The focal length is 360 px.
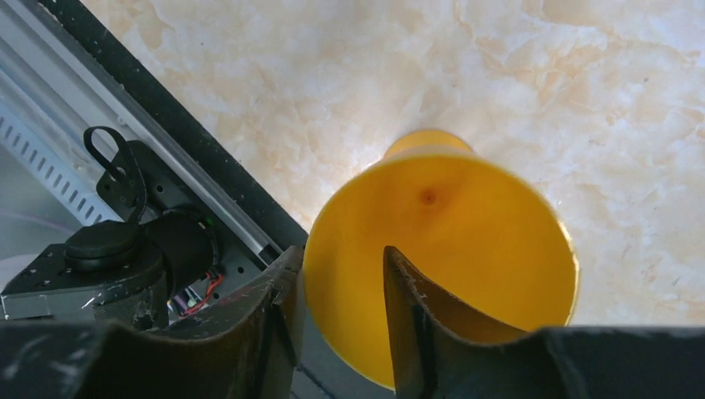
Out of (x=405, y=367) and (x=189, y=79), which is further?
(x=189, y=79)

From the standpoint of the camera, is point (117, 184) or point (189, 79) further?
point (117, 184)

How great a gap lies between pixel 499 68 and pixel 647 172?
0.390ft

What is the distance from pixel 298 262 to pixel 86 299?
14.1 centimetres

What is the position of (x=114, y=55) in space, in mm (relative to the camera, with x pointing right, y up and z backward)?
(-206, 126, -306)

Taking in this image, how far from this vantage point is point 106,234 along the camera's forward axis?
0.211m

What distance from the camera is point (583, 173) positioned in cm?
24.3

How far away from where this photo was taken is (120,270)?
0.666 ft

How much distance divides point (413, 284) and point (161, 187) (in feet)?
0.944

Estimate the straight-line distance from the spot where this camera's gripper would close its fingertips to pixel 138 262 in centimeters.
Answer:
14.1

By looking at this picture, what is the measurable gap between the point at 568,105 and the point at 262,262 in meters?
0.263

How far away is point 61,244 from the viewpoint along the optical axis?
0.735 ft

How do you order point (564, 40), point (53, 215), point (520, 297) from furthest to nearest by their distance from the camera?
point (53, 215)
point (564, 40)
point (520, 297)

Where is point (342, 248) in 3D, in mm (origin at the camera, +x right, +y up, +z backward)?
(-4, -19, -145)

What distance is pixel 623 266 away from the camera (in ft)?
0.829

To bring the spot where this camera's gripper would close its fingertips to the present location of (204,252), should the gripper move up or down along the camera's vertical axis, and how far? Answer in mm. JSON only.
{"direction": "down", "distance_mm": 21}

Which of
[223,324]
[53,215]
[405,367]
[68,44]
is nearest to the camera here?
[223,324]

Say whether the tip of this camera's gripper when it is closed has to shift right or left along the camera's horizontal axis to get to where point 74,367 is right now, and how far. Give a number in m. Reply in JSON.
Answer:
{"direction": "left", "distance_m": 0.020}

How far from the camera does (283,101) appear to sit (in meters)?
0.277

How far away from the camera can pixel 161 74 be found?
11.60 inches

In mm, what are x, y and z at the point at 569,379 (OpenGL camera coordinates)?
(19, -15, -31)

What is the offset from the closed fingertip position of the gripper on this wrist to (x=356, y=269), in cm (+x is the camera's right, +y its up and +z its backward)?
(0.5, -0.8, -0.3)

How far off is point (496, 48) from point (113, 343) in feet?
0.851

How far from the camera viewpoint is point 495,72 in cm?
23.8

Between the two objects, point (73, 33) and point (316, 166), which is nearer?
point (316, 166)

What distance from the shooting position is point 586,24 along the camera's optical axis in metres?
0.220

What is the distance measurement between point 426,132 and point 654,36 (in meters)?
0.145
